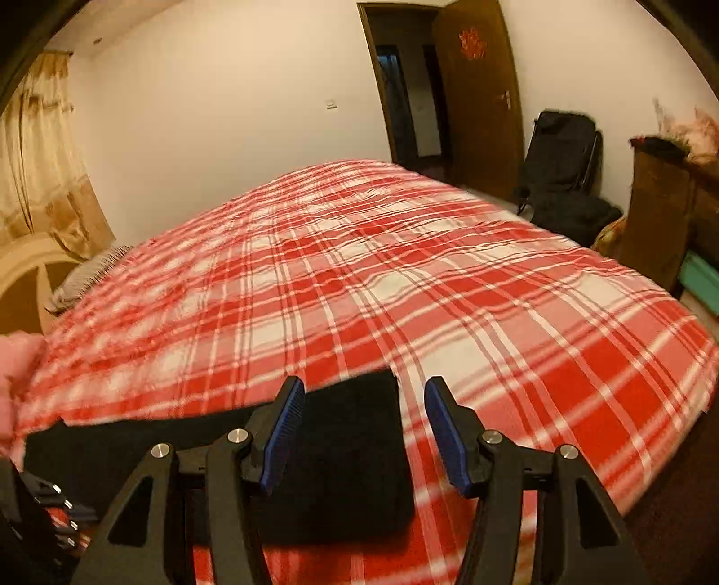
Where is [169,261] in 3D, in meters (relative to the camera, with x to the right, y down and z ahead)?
(-0.636, -0.158, 0.736)

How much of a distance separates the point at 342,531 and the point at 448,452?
8.4 cm

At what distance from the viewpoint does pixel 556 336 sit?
0.17 m

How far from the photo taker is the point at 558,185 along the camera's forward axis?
131.4cm

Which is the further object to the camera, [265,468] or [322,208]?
[322,208]

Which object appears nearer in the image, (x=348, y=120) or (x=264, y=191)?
(x=264, y=191)

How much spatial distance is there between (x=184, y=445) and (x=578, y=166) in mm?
2045

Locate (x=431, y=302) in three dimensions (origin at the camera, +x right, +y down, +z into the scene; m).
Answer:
(0.068, -0.007, 0.268)

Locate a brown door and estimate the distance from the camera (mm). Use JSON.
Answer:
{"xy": [476, 90], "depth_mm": 1701}

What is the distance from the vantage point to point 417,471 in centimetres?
13.1

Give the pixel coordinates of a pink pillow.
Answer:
(17,360)

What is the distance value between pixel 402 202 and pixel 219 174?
6.428 ft

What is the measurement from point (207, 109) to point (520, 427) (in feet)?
8.31

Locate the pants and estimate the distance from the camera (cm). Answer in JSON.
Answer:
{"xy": [351, 458], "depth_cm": 14.2}

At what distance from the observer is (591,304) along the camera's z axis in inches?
6.85

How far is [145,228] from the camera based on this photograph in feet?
5.83

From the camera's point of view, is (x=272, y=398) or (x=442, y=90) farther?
(x=442, y=90)

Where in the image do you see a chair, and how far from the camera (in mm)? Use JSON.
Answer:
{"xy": [561, 171], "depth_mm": 1272}

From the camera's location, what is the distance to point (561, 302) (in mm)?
193

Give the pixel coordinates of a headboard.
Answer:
(22,274)

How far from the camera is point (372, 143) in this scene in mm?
2111

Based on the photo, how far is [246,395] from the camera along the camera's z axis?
0.25 metres

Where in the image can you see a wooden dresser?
(661, 216)
